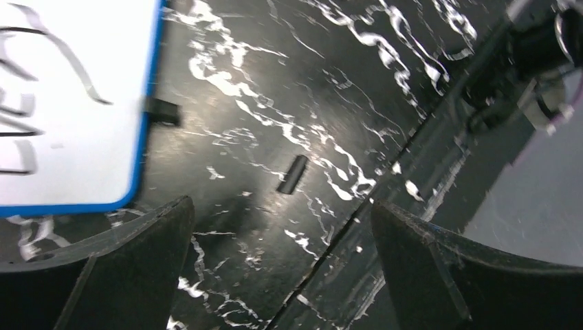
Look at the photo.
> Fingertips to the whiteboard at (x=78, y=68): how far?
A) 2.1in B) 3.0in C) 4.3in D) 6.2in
D
